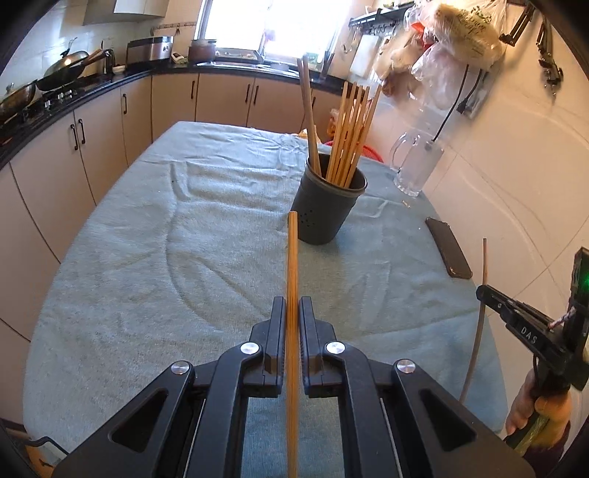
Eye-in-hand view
> If you stretched a string from point x=177, y=220 straight to point x=262, y=315, how long would it be, in cm?
About 17.0 centimeters.
> Which is the closer of the two, point x=189, y=84 or point x=461, y=132?
Point x=461, y=132.
> Could you estimate how far point x=349, y=101 is from the camera, in cm?
About 25.8 centimeters.
